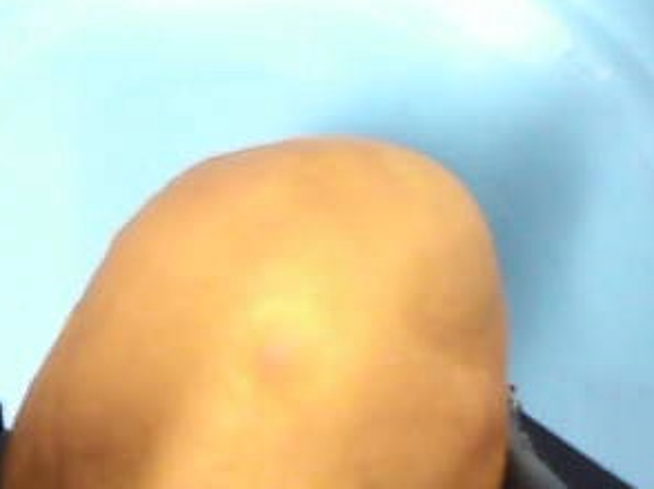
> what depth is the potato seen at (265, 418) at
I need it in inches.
The camera is 3.7 inches from the potato seen at (265, 418).
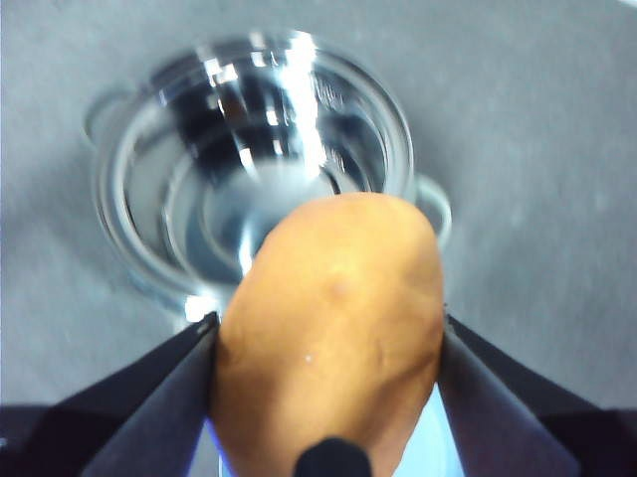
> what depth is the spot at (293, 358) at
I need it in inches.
The camera is 3.7 inches from the spot at (293, 358).
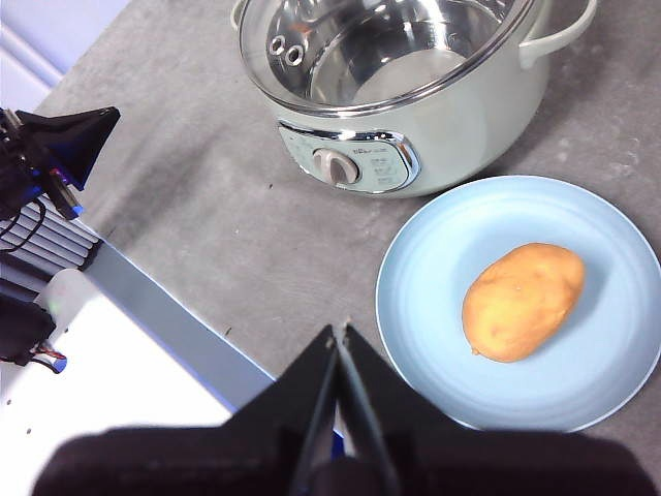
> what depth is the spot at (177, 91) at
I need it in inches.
The camera is 24.3 inches from the spot at (177, 91).
